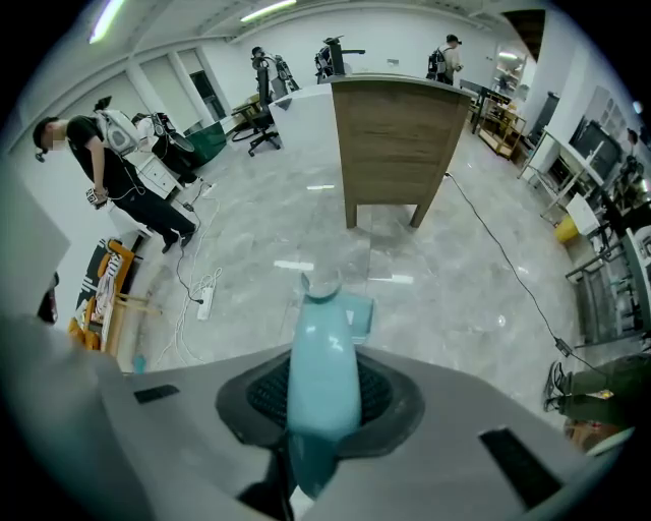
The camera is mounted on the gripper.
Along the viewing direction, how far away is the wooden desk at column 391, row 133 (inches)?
16
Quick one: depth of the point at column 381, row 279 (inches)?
30
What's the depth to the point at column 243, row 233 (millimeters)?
1057
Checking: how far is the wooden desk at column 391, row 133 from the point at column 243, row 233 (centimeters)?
108
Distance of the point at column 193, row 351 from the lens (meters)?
0.75
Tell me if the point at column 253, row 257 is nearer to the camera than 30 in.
Nope
